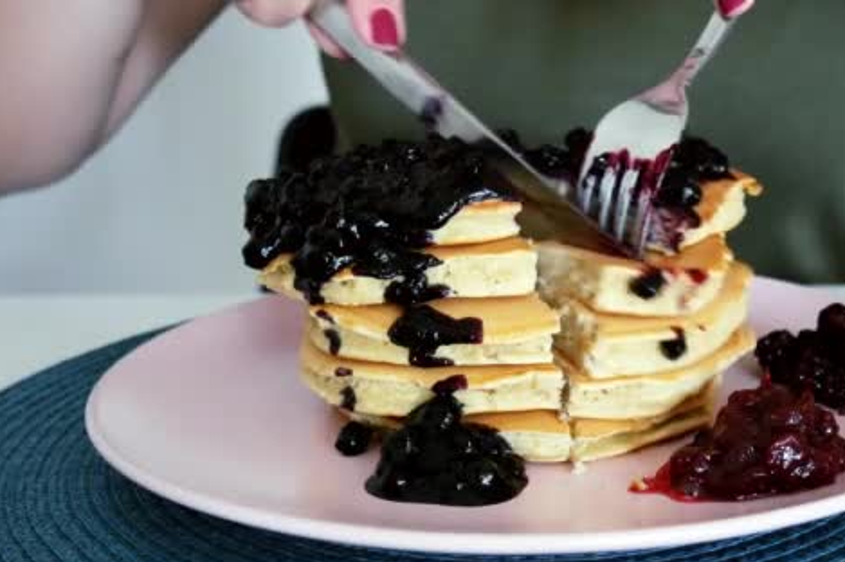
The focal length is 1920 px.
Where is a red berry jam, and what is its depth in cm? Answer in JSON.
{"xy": [755, 451], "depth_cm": 53.1}
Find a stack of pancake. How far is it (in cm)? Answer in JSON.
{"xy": [499, 310], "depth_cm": 56.4}
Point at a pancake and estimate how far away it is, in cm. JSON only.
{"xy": [581, 433], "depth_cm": 56.7}
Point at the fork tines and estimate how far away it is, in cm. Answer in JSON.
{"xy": [618, 200], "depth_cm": 60.9}
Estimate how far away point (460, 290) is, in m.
0.565
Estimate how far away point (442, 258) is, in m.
0.560
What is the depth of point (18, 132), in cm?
80.4
